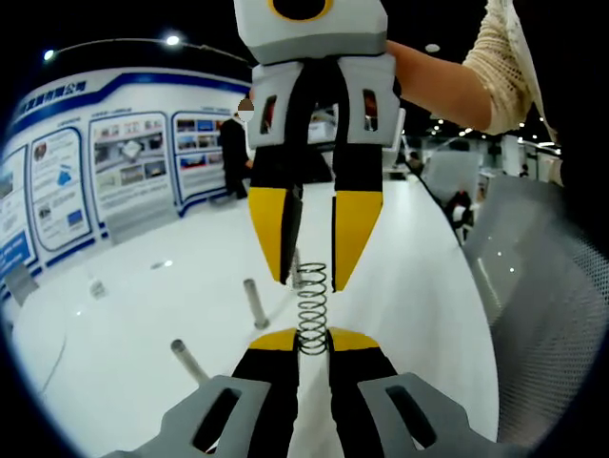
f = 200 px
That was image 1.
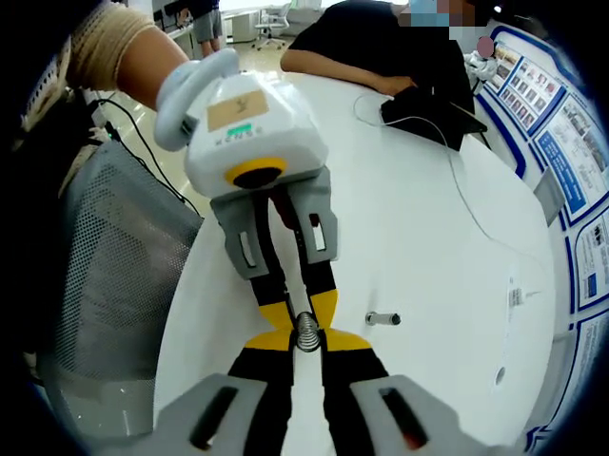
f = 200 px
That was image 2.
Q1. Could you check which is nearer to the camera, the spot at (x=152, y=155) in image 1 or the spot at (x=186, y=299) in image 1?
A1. The spot at (x=186, y=299) in image 1 is closest.

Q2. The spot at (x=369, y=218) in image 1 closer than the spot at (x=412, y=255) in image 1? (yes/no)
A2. Yes

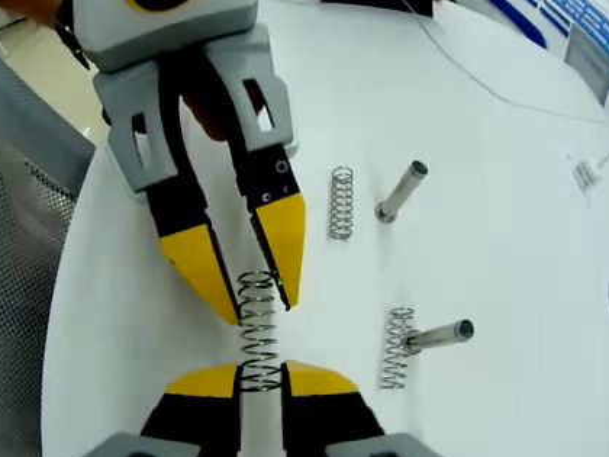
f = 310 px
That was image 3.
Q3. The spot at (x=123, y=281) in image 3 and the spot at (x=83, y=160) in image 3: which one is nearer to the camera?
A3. Looks like the spot at (x=123, y=281) in image 3.

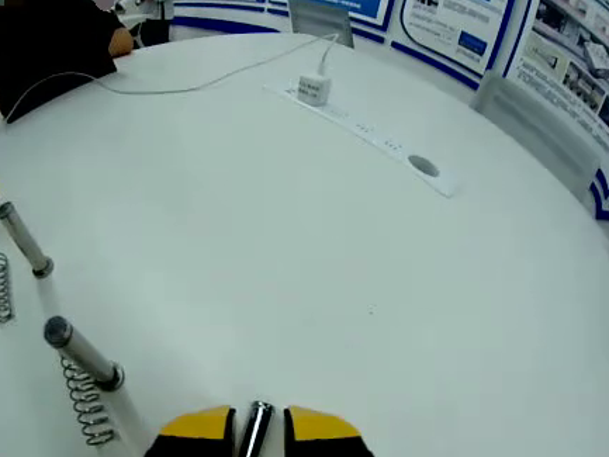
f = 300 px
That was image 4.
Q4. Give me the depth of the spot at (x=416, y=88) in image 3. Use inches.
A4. I'd estimate 12.1 in.

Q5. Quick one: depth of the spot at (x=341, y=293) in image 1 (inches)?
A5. About 9.7 in.

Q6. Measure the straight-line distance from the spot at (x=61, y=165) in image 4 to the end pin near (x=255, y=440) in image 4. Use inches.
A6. roughly 11.4 in

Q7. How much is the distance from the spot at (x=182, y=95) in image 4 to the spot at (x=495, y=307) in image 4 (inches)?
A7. I get 16.6 in.

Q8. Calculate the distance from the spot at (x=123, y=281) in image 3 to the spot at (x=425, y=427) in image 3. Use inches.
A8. Just about 8.7 in.

